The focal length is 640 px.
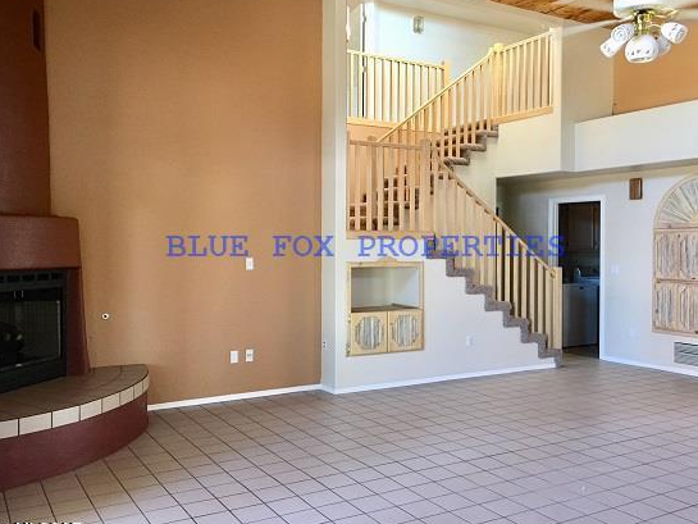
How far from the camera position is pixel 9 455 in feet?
12.6

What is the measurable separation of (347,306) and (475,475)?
99.2 inches

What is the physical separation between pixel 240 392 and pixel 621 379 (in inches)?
161

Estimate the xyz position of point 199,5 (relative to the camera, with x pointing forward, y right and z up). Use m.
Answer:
(5.66, -1.32, 2.26)

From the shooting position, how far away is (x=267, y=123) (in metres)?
6.03

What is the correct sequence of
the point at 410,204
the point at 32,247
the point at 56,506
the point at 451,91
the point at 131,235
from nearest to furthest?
1. the point at 56,506
2. the point at 32,247
3. the point at 131,235
4. the point at 410,204
5. the point at 451,91

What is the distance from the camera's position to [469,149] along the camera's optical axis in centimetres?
848

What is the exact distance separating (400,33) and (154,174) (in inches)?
220

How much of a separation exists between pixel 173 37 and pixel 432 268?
337cm

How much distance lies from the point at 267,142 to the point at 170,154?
916 mm

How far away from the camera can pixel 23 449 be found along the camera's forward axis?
12.8 ft

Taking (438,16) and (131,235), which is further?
(438,16)

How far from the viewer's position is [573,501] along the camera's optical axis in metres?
3.65

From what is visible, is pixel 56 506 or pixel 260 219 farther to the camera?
pixel 260 219

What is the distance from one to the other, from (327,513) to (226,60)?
4050 mm

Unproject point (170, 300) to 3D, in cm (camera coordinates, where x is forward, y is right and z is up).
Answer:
(564, -155, -33)

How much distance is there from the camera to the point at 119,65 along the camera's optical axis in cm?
534

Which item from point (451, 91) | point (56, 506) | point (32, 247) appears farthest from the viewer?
point (451, 91)

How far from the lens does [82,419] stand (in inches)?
165

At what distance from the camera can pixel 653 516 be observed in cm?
344

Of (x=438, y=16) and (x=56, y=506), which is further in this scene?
(x=438, y=16)

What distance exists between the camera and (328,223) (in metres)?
6.32

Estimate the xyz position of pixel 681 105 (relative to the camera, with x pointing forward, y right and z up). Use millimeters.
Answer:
(6576, 3464, 1625)
